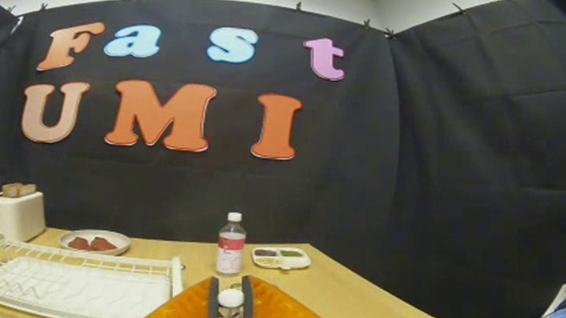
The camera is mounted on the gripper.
How far does the worktop near (353,291) lie from the point of view of this shot, in cm? Round it. Just the number.

57

Tell me the distance from the viewpoint to point (152,27). Give it in cm. Round it. Just the number.

84

Which object has the greater depth, point (255,216) or point (384,28)?

point (384,28)

Give the 3D distance separating point (105,24) and the worktop near (353,291). Give it in cm. Round it. Just the number.

125

Depth estimate for point (105,24), please. Give it in cm. Round it. Just the number.

79

What's the camera's distance to point (300,229), in cm? Round it. Just the number.

94

In this photo, does point (247,211) lie less than 150 cm from the point the shot was taken from?

yes

